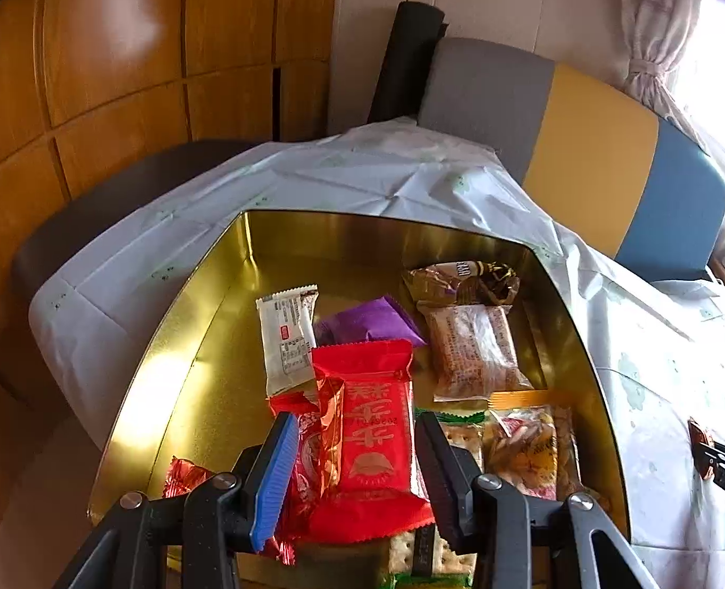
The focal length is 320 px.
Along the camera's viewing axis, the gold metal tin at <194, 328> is 0.209 m out.
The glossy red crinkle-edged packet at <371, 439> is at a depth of 0.145 m.
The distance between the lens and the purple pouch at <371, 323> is 0.211 m.
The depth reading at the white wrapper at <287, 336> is 0.216 m.
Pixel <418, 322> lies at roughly 0.254 m from the camera.
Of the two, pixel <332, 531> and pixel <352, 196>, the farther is pixel <352, 196>.
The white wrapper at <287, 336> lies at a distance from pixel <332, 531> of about 0.131 m.
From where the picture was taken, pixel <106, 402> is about 0.175 m away.
